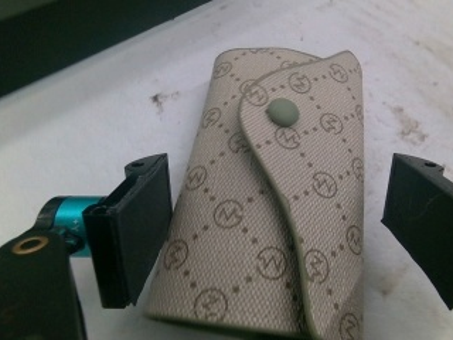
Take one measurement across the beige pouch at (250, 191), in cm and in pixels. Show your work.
Actual size ≈ 5.3 cm
Edges: (182, 188), (361, 196)
Apparent size = sqrt((361 - 182)^2 + (196 - 188)^2) = 179 px
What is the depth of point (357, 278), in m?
0.081
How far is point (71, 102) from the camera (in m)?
0.132
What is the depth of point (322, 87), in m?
0.108
